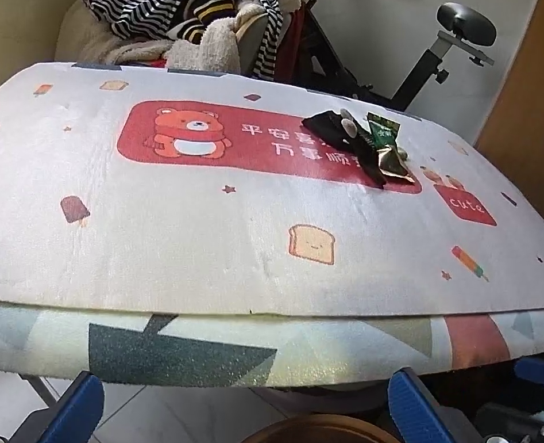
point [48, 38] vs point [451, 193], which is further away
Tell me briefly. Point [48, 38], by depth.
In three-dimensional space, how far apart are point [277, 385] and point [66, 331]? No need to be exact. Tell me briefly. Looks like 14 cm.
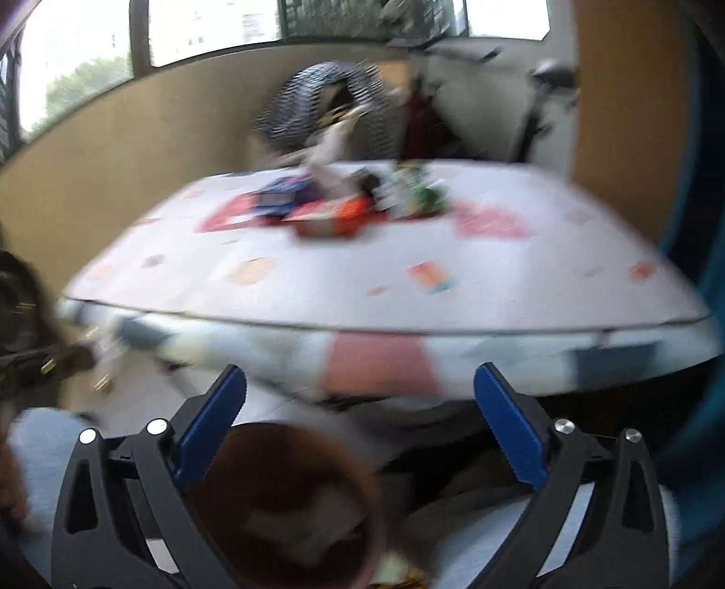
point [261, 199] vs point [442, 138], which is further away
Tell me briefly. Point [442, 138], by depth.
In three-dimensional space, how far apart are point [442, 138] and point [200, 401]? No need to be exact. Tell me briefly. Looks like 130 cm.
